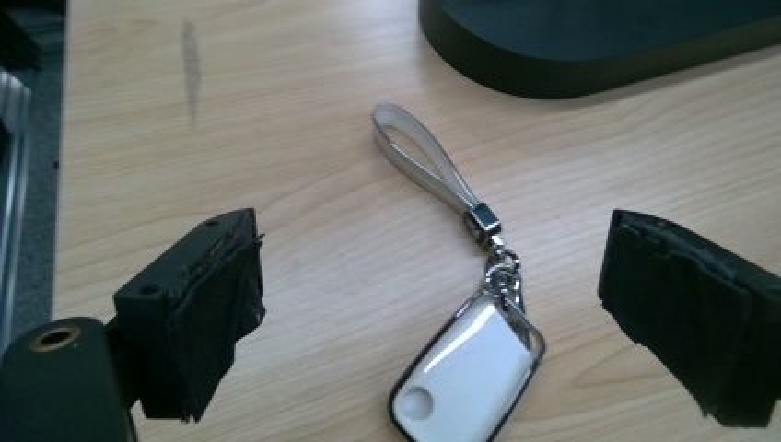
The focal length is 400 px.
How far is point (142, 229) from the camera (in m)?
0.198
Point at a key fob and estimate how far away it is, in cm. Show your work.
Location: (459, 389)
Opposite edges: (430, 345), (511, 412)
Size in pixels = √((511 − 430)² + (412 − 345)²) = 105 px
True size ≈ 3.9 cm
Distance = focal length × true size / size in pixels = 400 × 3.9 / 105 = 14.9 cm
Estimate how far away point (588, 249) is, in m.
0.193
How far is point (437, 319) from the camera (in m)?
0.179
